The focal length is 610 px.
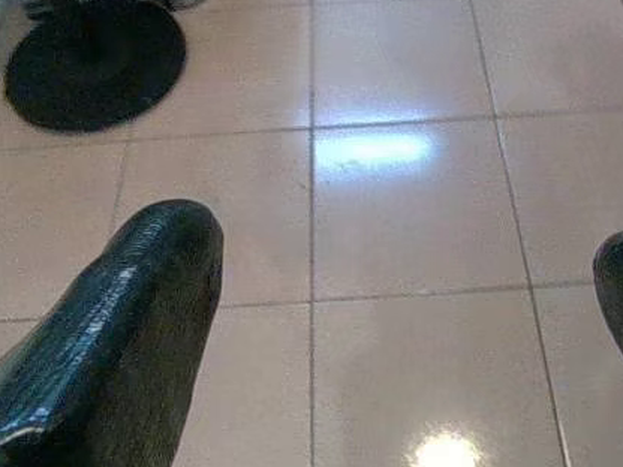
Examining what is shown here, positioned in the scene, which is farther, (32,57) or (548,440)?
(32,57)

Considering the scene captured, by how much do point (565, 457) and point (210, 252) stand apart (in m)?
0.725

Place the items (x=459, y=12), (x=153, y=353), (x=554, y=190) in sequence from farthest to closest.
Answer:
1. (x=459, y=12)
2. (x=554, y=190)
3. (x=153, y=353)

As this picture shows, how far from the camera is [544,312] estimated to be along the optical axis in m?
0.781

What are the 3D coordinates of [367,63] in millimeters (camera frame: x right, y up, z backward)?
(94, 284, -999)

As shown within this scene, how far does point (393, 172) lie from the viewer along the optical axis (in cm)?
90.1

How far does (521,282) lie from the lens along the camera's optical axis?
80.2cm

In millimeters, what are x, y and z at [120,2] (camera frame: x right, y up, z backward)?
(-334, 409, -1094)

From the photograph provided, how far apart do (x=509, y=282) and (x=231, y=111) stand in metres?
0.509

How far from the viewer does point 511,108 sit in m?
0.920

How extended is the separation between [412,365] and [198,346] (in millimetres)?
714

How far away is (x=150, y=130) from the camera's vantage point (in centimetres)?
98.6

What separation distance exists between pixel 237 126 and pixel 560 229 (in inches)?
20.31

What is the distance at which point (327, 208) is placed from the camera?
89.1 centimetres

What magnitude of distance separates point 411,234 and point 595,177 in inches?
11.30

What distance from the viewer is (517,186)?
86.1 cm

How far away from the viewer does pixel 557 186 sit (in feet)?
2.793

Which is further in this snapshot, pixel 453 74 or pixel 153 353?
pixel 453 74

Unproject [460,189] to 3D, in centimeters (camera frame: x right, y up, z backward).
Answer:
(22.0, 6.5, -87.4)

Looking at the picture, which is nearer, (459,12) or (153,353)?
(153,353)

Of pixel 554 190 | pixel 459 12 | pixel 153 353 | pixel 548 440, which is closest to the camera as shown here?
pixel 153 353

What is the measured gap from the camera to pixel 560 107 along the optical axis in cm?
90.8

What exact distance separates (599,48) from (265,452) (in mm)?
806
